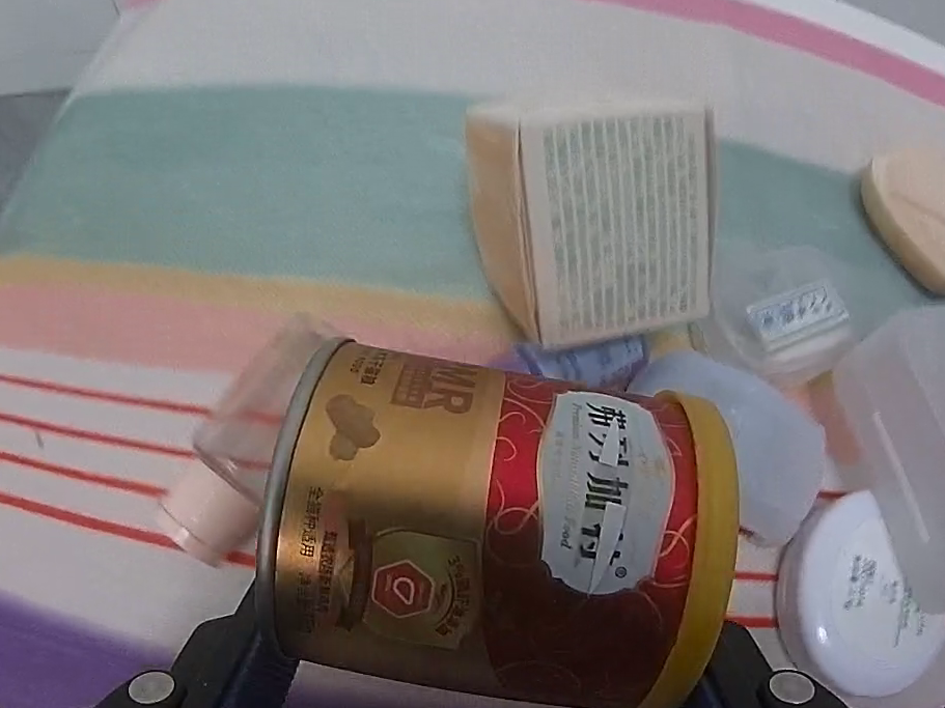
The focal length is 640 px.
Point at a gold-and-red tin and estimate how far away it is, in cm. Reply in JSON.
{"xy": [497, 530], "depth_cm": 8.0}
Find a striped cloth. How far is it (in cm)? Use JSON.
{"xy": [305, 178], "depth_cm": 19.0}
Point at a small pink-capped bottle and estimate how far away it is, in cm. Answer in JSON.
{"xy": [233, 457], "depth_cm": 13.8}
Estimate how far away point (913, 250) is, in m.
0.17
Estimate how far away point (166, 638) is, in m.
0.14
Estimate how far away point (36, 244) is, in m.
0.18
